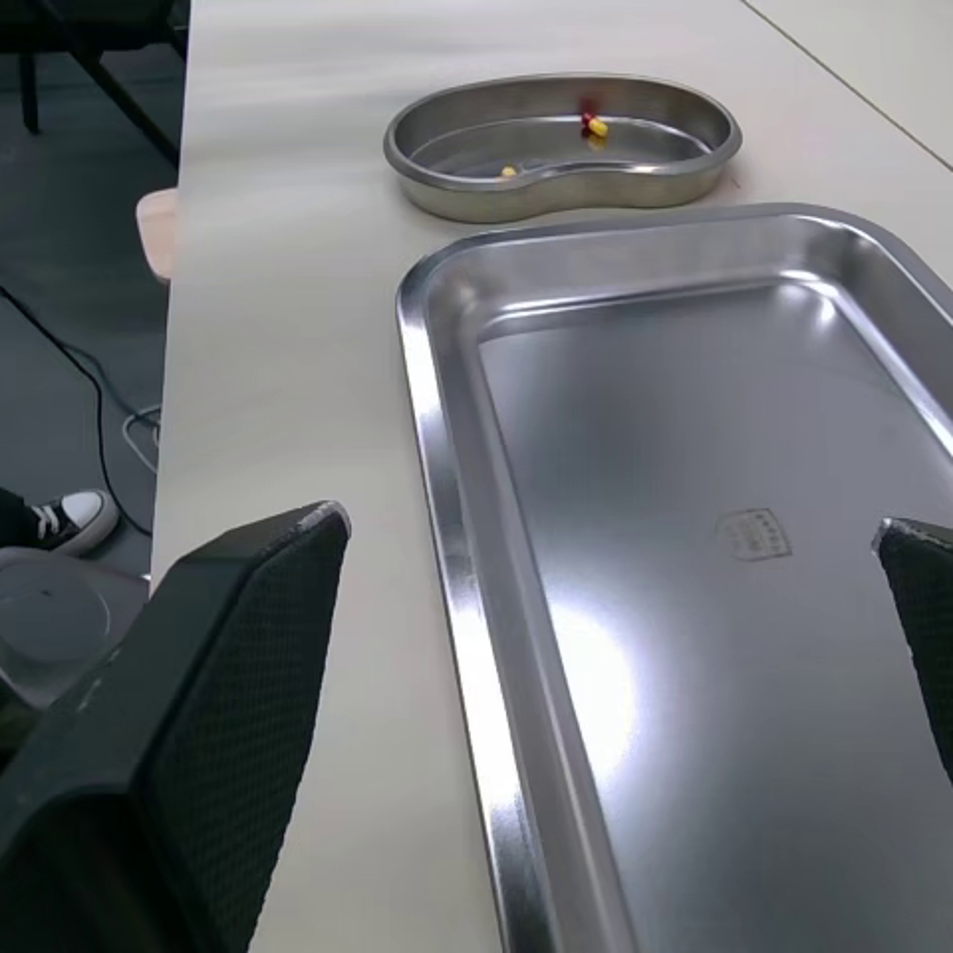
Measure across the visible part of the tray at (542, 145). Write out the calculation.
True size ≈ 17.0 cm
Edge pixels: (390, 160), (738, 128)
Apparent size = √((738 - 390)² + (160 - 128)²) = 349 px
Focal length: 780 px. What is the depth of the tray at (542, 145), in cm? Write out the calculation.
Depth = focal length · true size / apparent size = 780 · 17.0 / 349 = 38.0 cm
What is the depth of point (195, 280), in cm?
33.7
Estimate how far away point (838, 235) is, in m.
0.326
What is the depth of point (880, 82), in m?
0.477
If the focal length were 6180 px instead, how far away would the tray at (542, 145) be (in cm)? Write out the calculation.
Depth = focal length · true size / apparent size = 6180 · 17.0 / 349 = 301.0 cm
